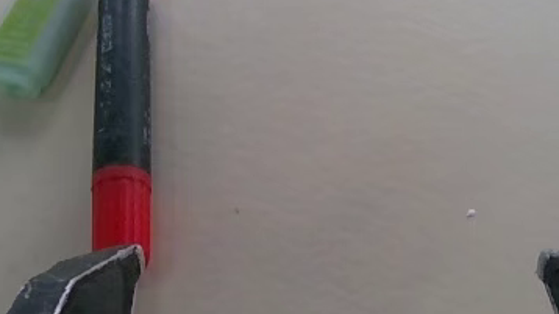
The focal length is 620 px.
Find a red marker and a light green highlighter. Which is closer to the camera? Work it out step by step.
Red marker: pixel (121, 163), depth ≈ 17.6 cm
Light green highlighter: pixel (30, 42), depth ≈ 20.2 cm
Compare the depths: 17.6 < 20.2
Answer: red marker
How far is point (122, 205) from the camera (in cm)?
17.1
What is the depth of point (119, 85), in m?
0.188
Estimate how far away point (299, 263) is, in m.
0.167
